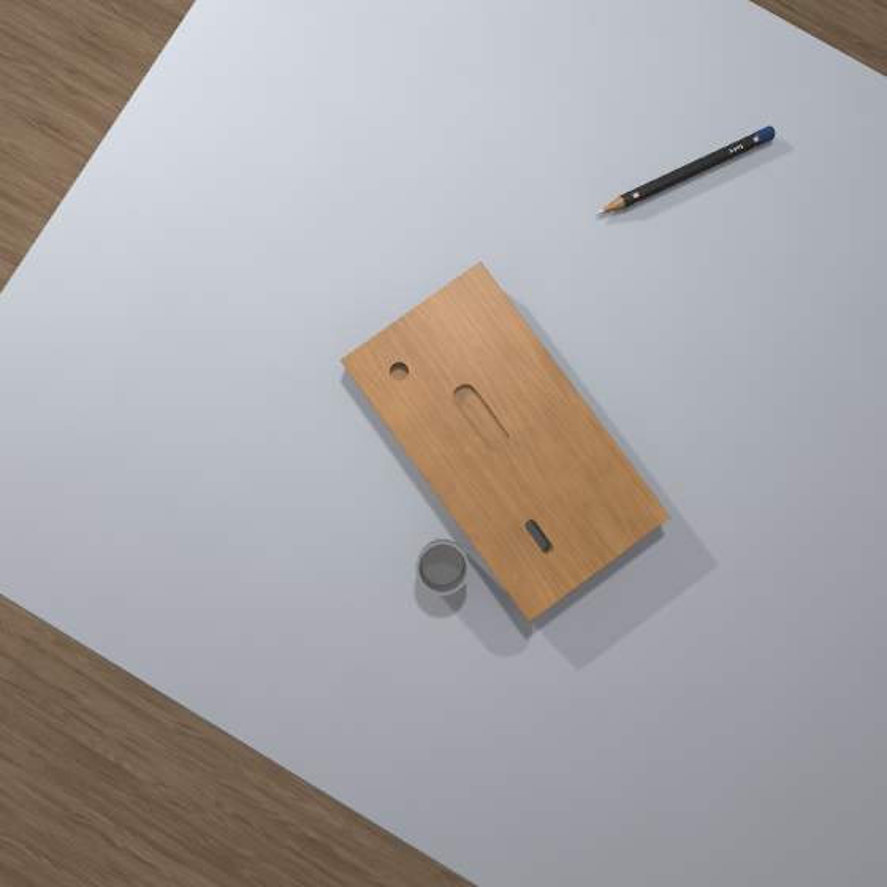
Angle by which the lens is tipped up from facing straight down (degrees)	4
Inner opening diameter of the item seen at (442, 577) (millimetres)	29
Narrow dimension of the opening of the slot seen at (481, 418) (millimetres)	16
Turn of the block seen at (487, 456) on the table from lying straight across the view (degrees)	54
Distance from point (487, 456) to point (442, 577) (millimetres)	84
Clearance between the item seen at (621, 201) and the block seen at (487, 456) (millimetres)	90
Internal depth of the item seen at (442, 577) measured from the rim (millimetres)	21
